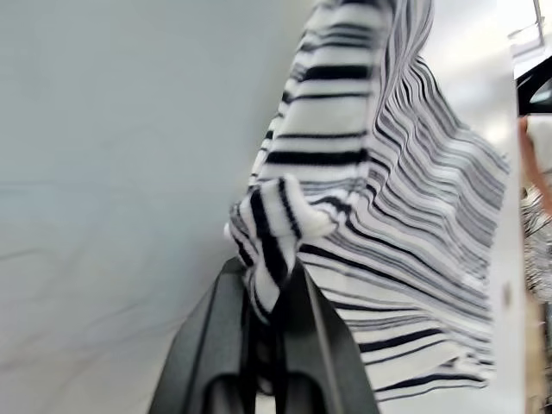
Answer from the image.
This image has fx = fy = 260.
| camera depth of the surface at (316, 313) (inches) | 2.5 |
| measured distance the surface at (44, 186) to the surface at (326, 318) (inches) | 3.3 |
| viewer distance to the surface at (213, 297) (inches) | 2.5 |
